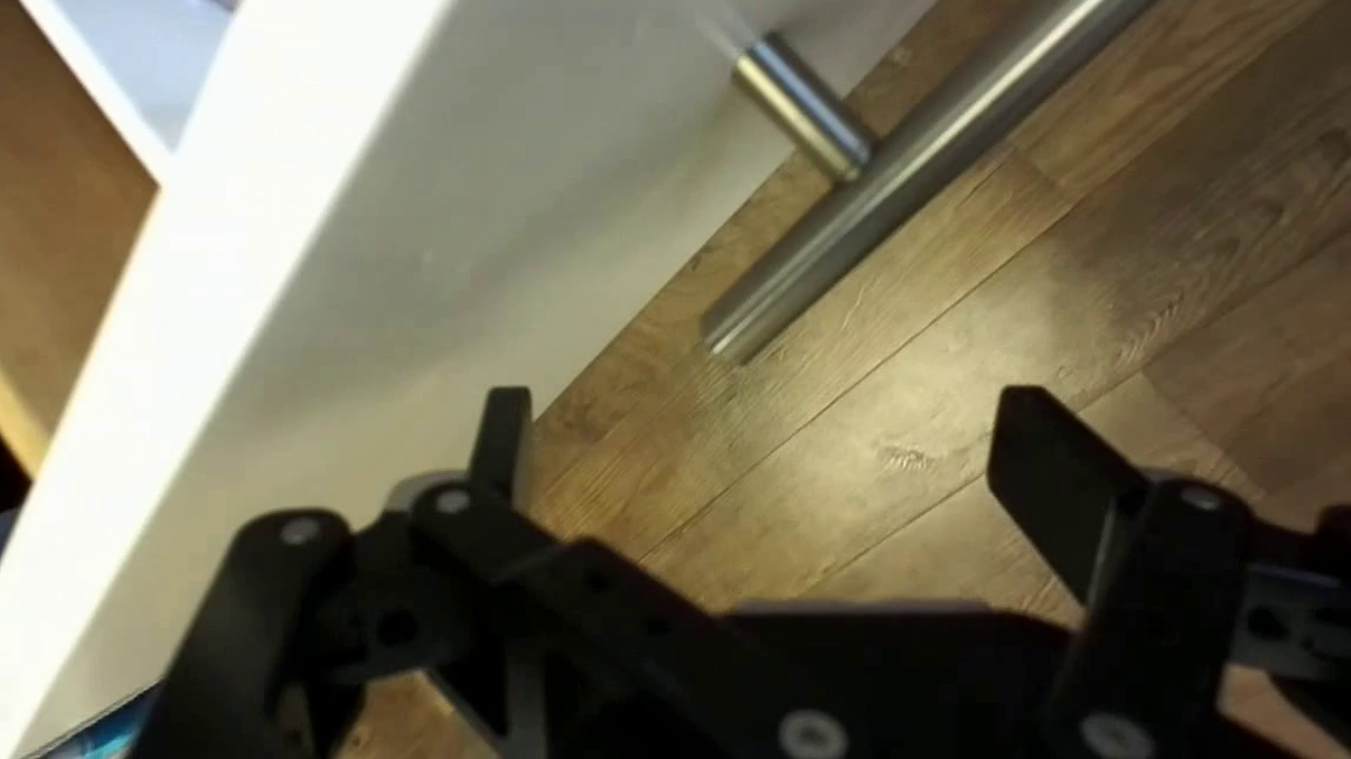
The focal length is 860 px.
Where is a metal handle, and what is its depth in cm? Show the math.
Location: (879, 212)
Edges: (937, 88), (990, 147)
Size in pixels = √((990 − 937)² + (147 − 88)²) = 79 px
Actual size ≈ 1.2 cm
Depth = focal length × actual size ÷ size in pixels = 860 × 1.2 ÷ 79 = 13.1 cm
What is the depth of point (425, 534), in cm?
10.9
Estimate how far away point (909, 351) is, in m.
1.022
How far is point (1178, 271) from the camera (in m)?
0.859
